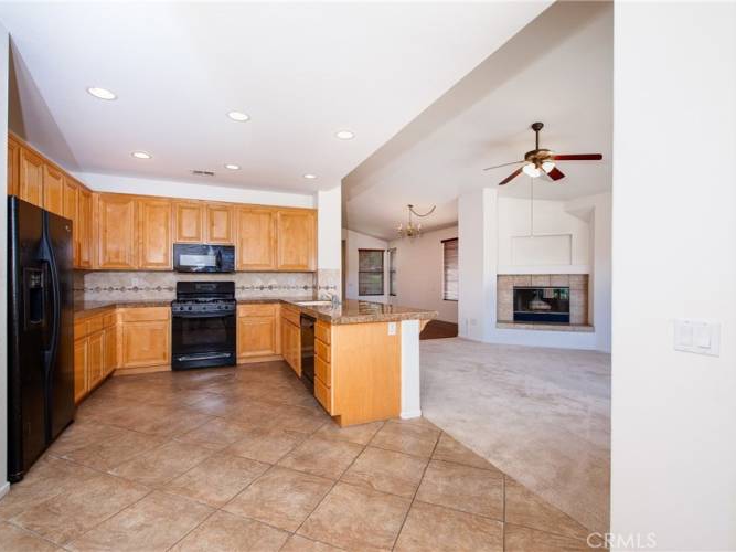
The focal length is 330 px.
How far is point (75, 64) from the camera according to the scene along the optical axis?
203cm

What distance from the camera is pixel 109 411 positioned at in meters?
2.94

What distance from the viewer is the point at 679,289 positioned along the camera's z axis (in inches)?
40.9

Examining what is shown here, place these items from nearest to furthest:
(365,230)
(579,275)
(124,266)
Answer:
(124,266), (579,275), (365,230)

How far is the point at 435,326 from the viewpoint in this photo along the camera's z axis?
803 cm

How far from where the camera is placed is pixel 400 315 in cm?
272

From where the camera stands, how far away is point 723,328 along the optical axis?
0.95 metres

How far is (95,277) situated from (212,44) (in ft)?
12.5

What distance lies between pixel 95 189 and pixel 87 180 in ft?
0.43

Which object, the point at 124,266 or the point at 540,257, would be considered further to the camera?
the point at 540,257

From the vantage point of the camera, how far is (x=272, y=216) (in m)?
4.84

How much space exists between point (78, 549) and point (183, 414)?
56.9 inches

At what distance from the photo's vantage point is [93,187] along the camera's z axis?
13.8ft

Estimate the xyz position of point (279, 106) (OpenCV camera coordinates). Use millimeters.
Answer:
(-677, -1301, 2539)

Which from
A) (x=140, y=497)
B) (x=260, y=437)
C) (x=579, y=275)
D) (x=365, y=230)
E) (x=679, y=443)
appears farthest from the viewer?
(x=365, y=230)

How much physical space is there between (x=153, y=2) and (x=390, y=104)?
149cm

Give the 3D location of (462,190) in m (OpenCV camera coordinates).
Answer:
(1.74, -1.58, 6.10)

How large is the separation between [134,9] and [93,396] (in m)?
3.41

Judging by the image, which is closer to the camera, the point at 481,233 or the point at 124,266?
the point at 124,266

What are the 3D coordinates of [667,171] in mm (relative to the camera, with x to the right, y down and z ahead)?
(946, -331, 1053)

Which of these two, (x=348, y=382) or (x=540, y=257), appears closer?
(x=348, y=382)

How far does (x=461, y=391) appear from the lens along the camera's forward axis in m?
3.51

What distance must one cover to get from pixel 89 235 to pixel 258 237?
6.36ft
